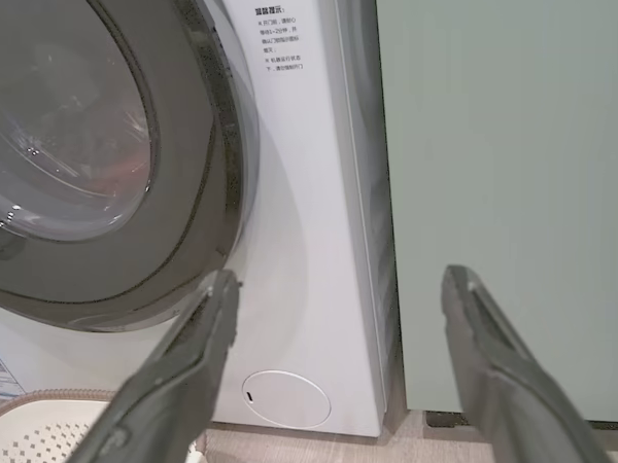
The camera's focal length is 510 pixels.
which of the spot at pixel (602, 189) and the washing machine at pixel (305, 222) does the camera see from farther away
the washing machine at pixel (305, 222)

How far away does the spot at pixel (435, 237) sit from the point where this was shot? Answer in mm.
450 mm

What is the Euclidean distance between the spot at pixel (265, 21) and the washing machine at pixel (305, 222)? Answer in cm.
18.1 cm

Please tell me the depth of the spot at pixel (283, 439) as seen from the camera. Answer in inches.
27.1 in

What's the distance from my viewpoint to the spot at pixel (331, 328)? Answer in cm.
54.1 cm

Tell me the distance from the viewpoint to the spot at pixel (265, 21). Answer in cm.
36.5 cm

